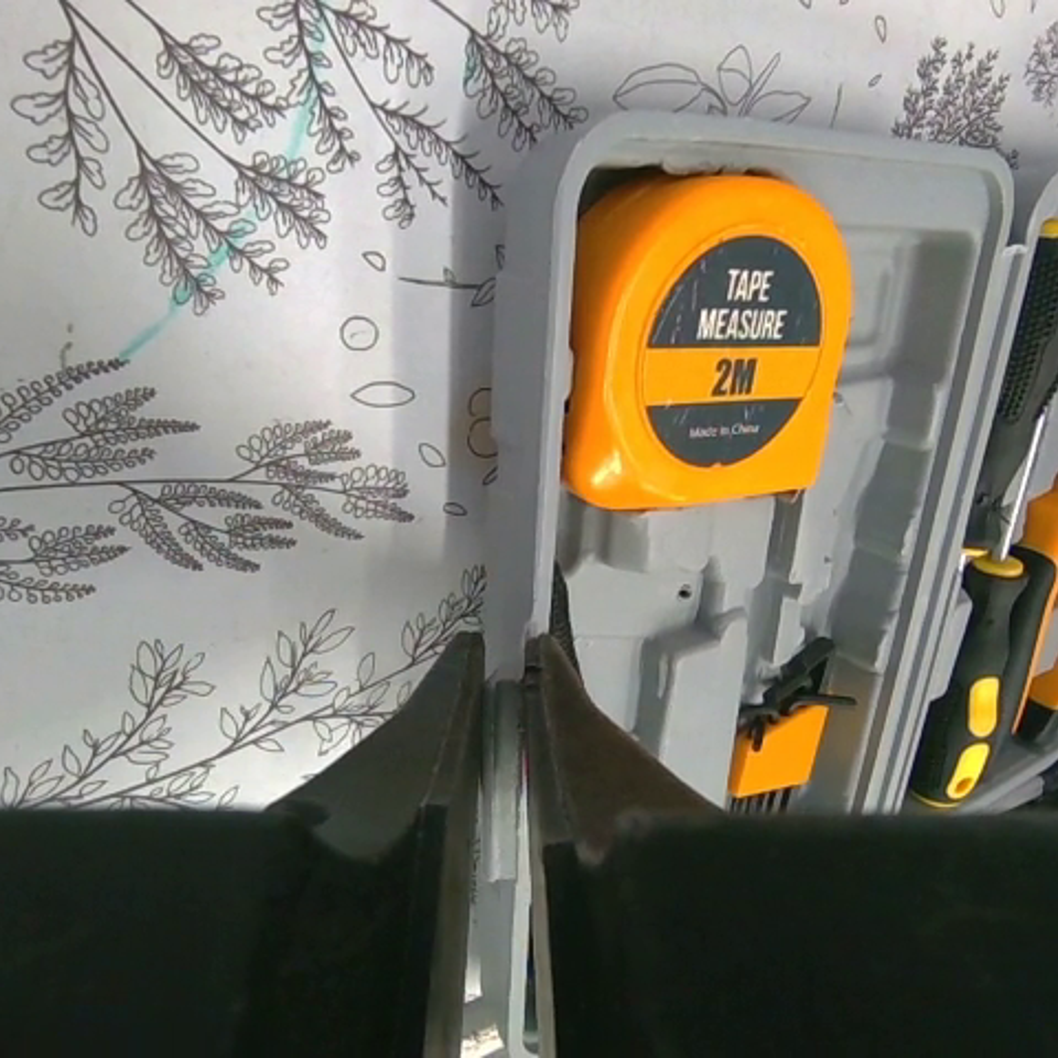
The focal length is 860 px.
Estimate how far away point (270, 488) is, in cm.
13.9
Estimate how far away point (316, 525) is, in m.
0.15
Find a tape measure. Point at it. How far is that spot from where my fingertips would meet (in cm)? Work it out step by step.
Where the fingertips would meet: at (498, 648), depth ≈ 14.9 cm
Tape measure: at (708, 331), depth ≈ 14.2 cm
Ahead = object depth - fingertip depth = 14.2 - 14.9 = -0.7 cm
Right of the fingertips ≈ 3.5 cm
Down from the fingertips ≈ -5.3 cm
Distance = √(ahead² + right² + down²) = √((-0.7)² + 3.5² + (-5.3)²) = 6.4 cm
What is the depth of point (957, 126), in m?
0.20
